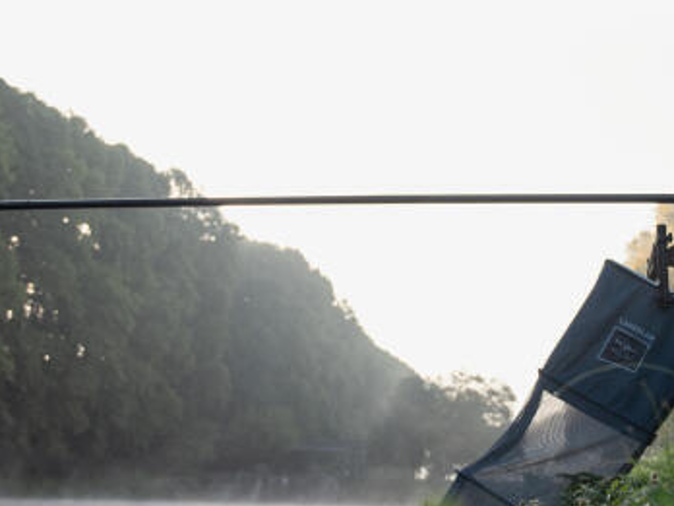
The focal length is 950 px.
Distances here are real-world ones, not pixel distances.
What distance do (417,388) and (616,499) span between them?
6298 cm

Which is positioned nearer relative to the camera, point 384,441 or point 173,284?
point 173,284

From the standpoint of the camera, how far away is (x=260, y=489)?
47.5m

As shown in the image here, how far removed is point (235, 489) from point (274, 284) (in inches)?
487

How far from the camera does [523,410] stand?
16.8 feet

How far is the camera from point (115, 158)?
134ft

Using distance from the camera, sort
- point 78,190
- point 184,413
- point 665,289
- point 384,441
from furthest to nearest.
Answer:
1. point 384,441
2. point 184,413
3. point 78,190
4. point 665,289

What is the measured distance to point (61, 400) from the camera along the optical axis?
3520cm

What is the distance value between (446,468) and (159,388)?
30.7 metres

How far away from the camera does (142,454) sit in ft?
136

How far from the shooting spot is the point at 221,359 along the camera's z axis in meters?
46.5

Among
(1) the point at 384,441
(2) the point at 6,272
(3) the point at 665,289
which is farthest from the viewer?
(1) the point at 384,441

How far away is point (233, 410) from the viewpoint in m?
48.9

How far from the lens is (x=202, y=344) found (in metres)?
45.4

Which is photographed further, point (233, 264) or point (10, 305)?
point (233, 264)

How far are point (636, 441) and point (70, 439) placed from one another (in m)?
34.8

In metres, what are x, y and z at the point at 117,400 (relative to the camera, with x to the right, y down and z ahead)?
(-7.92, 5.43, 36.92)

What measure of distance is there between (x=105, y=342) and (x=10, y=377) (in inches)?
215

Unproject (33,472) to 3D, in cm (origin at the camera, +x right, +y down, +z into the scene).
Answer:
(-1035, 763, 3536)

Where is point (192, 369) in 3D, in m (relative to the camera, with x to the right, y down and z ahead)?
(-5.98, 4.96, 42.17)

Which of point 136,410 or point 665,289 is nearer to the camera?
point 665,289

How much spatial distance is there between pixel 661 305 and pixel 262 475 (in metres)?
45.4

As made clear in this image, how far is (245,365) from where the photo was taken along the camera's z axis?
165 ft
